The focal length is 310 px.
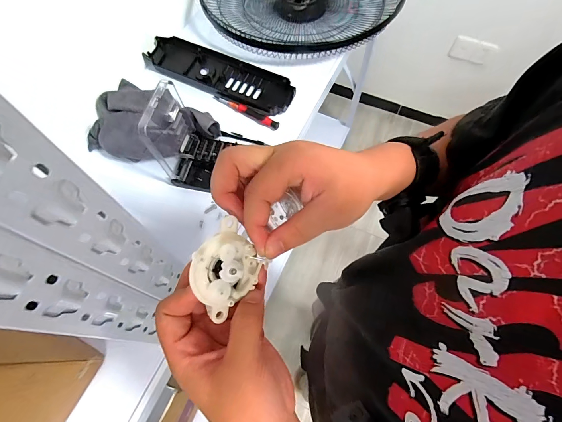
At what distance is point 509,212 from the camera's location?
0.658ft

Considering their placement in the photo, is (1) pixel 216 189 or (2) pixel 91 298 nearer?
(1) pixel 216 189

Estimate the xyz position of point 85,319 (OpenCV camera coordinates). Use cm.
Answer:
(-16.0, 8.9, 25.7)

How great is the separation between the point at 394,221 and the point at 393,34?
4.587ft

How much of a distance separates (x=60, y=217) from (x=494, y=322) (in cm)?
27.7

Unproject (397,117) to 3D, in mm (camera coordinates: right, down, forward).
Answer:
(650, -521, 1752)

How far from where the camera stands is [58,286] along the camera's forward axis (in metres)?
0.215

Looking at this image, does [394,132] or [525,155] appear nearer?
[525,155]

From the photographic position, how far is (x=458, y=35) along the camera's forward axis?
52.24 inches

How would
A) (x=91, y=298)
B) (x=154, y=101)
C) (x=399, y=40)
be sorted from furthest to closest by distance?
(x=399, y=40)
(x=154, y=101)
(x=91, y=298)

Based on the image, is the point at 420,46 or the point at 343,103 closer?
the point at 420,46

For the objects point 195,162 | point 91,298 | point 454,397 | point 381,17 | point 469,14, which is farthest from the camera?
point 469,14

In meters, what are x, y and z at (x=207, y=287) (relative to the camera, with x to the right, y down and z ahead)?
(-0.049, 0.051, 0.208)

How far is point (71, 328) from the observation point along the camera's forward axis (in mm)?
245

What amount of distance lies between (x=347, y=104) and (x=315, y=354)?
5.335ft

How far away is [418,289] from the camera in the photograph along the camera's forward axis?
0.260 metres

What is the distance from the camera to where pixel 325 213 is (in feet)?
0.724

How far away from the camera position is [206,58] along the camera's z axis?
71.1 cm

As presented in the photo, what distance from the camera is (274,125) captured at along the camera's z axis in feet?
2.093

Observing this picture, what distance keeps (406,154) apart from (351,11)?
658 millimetres

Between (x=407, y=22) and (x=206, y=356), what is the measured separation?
1.539 m

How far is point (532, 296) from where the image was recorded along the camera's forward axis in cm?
17.7

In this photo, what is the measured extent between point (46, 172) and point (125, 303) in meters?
0.173
